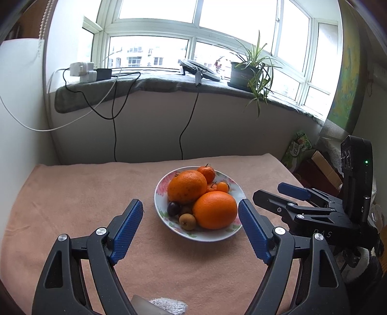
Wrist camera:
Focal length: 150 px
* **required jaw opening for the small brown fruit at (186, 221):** 26 millimeters
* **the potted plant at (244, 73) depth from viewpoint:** 497 millimeters
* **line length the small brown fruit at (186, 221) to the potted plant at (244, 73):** 574 millimeters
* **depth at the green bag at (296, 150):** 720 millimeters
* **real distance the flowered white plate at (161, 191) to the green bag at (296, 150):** 826 millimeters
